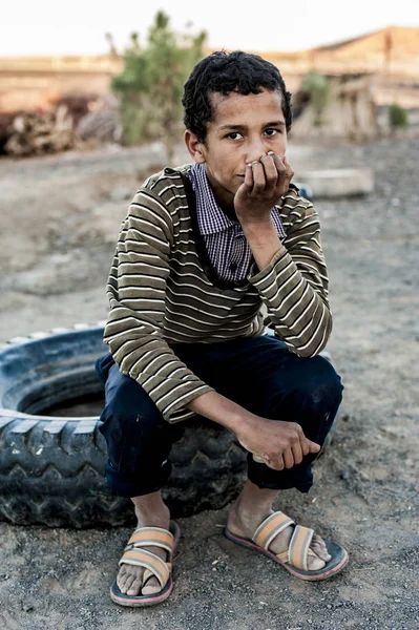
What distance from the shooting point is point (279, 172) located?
1.77 meters

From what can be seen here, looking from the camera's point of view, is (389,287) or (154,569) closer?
(154,569)

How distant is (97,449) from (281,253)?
88cm

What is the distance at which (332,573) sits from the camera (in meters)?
1.98

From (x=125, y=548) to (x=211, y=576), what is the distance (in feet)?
0.93

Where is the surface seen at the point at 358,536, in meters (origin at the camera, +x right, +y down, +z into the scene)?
(0.48, 0.72, 2.19)

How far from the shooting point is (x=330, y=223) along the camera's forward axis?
7.64 m

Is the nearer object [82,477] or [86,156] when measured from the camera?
[82,477]

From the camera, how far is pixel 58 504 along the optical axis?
2.20 m

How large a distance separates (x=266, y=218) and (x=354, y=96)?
20.8 m

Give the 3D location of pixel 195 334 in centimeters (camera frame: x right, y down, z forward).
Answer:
(-4, 6, 211)

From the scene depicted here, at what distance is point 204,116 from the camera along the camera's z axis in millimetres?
1933

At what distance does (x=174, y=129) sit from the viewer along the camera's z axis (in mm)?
11531

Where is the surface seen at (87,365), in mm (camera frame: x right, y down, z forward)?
(-568, 237, 3135)

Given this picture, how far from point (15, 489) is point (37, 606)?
0.42 m

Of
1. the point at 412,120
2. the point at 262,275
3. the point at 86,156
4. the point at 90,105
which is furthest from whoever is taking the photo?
the point at 412,120

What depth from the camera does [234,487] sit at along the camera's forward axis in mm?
2326

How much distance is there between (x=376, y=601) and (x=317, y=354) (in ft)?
2.32

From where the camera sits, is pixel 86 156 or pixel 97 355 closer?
pixel 97 355

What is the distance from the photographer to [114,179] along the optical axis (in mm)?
11117

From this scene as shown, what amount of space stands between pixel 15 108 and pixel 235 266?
16.5 meters

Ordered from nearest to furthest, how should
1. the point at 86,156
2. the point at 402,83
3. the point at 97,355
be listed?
the point at 97,355 < the point at 86,156 < the point at 402,83

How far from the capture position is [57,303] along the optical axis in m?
5.16
